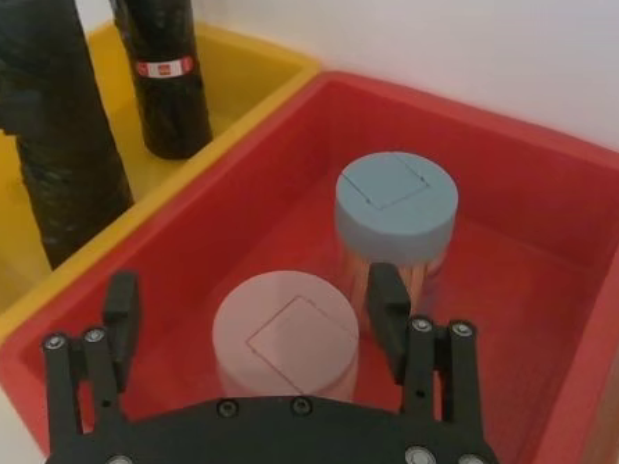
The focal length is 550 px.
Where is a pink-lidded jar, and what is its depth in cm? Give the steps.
Location: (287, 335)
Edges: (212, 329), (358, 337)
Size in the image = √((358 − 212)² + (337 − 329)²) = 146 px
Physical size ≈ 4.8 cm
Depth = focal length × physical size ÷ size in the image = 550 × 4.8 ÷ 146 = 18.1 cm
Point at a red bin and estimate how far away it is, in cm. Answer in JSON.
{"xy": [562, 247], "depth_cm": 27.2}
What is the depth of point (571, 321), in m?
0.252
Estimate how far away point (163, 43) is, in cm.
31.6
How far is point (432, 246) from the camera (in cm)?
21.3
